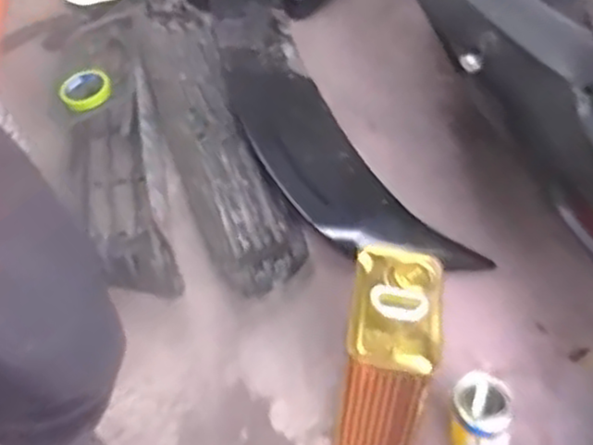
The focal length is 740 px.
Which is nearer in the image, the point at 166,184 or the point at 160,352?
the point at 160,352

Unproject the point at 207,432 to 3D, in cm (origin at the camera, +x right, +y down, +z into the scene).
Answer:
(-12.7, 28.3, 104.2)

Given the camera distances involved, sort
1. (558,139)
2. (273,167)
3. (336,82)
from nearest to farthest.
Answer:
(558,139), (273,167), (336,82)

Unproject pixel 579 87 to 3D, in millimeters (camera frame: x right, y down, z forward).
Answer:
(282, -140, 779)

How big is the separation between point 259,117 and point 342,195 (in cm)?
24.4

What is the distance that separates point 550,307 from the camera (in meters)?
1.195

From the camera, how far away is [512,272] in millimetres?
1254

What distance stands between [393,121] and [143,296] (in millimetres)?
653

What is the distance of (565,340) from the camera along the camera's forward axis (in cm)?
116.6

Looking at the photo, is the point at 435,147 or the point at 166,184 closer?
the point at 166,184

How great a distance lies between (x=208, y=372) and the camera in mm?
1089

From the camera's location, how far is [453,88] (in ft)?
4.895

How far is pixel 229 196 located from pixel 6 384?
0.630m

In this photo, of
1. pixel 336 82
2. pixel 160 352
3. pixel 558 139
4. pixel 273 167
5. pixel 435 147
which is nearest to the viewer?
pixel 558 139

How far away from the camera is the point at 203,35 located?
1.496 metres

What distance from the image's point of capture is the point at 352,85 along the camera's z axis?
5.190 feet

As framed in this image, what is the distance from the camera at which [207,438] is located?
1037 mm

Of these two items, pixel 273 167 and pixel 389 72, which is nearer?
pixel 273 167

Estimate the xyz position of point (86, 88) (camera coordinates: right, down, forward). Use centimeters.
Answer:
(-40.7, -25.8, 137.1)

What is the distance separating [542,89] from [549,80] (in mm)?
12

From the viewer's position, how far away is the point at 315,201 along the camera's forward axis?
3.902ft

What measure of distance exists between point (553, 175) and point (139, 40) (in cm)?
90.8

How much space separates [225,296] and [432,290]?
0.344 metres
